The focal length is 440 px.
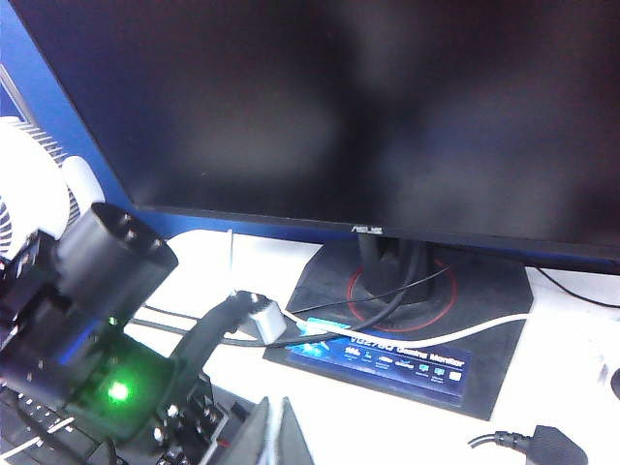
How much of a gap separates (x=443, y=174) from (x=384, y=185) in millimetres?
49

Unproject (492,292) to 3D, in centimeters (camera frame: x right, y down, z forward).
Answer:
(19.1, 6.6, 47.8)

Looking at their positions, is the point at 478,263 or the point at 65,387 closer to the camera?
the point at 65,387

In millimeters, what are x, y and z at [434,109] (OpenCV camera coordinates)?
(79, -81, 294)

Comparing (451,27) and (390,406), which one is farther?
(390,406)

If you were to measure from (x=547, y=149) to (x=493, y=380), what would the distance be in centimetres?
22.0

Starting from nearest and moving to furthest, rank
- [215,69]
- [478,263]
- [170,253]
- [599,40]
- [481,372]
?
[599,40] → [170,253] → [215,69] → [481,372] → [478,263]

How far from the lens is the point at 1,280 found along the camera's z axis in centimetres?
23.8

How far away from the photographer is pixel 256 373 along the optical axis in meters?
0.472

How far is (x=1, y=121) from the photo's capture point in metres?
0.606

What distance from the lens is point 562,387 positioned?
0.382 m

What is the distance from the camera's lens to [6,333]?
234 millimetres

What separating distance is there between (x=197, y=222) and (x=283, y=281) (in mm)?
228

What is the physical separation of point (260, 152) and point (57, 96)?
47.0 cm

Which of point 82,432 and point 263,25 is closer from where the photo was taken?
point 263,25

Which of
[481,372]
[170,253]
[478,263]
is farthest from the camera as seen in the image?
[478,263]

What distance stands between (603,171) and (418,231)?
13.8 centimetres

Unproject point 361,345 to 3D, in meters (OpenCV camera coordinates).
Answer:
(0.048, 0.119, 0.458)

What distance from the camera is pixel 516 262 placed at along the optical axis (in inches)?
19.82

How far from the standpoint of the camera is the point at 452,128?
0.297 m

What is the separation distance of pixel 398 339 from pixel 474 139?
23.5cm

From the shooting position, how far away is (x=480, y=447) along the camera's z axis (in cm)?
36.4

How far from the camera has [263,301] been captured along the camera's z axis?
1.022 ft
